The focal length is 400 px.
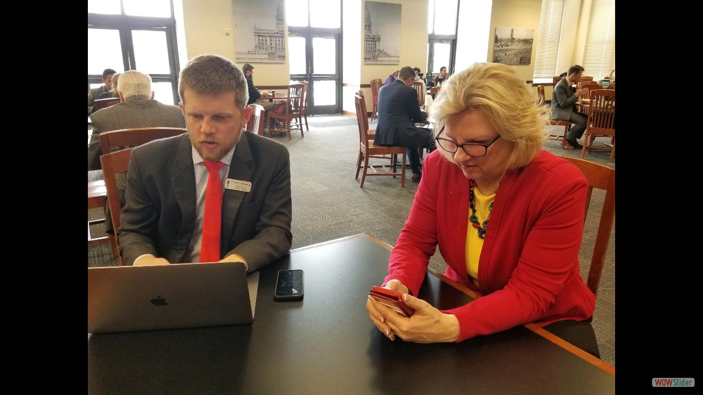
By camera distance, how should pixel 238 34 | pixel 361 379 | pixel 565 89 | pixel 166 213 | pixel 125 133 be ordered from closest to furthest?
pixel 361 379 < pixel 166 213 < pixel 125 133 < pixel 565 89 < pixel 238 34

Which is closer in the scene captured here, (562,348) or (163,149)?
(562,348)

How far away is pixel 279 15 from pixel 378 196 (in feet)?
19.9

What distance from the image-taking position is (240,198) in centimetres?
132

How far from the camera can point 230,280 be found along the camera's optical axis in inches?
30.4

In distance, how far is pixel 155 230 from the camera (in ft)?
4.47

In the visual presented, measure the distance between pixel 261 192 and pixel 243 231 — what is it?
145 mm

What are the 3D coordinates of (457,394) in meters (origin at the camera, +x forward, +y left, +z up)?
(0.68, -0.18, -0.33)

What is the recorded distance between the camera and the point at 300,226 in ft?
10.9

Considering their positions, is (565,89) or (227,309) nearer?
(227,309)

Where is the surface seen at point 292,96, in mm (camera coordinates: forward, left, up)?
(7035, 1038, 1782)

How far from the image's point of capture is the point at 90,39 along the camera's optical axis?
704cm

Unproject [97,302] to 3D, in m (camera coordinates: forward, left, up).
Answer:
(0.78, 0.49, -0.20)

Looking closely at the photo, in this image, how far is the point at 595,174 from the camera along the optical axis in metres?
1.21

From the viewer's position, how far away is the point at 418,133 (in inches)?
173

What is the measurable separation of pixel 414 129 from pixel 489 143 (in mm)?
3469

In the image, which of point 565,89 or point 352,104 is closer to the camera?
point 565,89

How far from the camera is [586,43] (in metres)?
11.3

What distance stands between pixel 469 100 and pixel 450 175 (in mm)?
254

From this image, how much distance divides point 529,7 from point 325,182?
9359 millimetres

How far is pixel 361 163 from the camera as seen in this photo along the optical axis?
17.9ft

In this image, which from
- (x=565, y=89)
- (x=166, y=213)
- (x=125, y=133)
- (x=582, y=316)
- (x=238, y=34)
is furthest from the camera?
(x=238, y=34)

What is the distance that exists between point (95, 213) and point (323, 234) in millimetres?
2152
